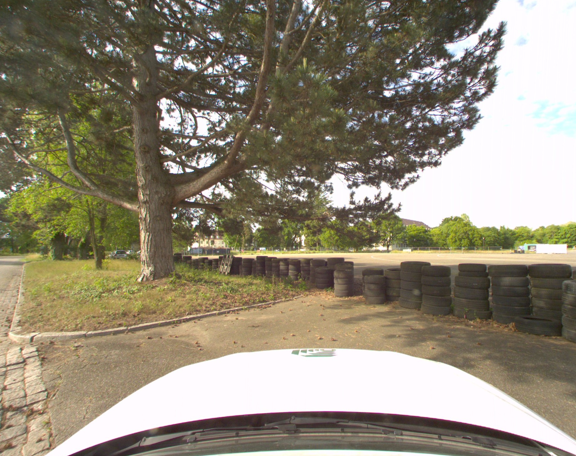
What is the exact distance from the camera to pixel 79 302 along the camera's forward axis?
692 centimetres

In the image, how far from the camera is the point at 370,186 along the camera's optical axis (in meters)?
9.71

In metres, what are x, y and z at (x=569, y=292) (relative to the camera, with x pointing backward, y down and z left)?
(-3.89, 0.99, -4.44)

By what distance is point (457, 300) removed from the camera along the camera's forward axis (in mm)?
5662

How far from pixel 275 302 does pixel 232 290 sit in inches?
54.3

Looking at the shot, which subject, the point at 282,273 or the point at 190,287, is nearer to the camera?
the point at 190,287

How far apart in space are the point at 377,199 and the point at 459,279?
6094 mm

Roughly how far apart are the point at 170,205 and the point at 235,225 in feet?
20.4

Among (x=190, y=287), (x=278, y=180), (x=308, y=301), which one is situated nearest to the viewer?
(x=278, y=180)

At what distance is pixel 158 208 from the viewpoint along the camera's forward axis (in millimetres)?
9237

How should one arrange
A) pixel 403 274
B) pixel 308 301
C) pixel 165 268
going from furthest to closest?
pixel 165 268 > pixel 308 301 > pixel 403 274

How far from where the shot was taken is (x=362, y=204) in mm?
11688

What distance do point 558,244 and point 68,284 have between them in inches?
3835

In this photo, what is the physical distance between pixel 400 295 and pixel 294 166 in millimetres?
5028

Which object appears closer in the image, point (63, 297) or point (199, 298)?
point (199, 298)

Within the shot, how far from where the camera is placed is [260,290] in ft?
27.3

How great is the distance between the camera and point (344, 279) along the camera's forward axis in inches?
328

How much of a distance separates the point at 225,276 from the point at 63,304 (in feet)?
23.2

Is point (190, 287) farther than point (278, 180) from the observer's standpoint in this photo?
Yes

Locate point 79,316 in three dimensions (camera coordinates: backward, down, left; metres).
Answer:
(-5.79, 1.77, 4.19)

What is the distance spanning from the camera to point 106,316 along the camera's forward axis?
5684 mm

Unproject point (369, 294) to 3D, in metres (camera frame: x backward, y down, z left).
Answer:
(-7.29, 1.80, -2.27)

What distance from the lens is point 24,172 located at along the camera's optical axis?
14127mm
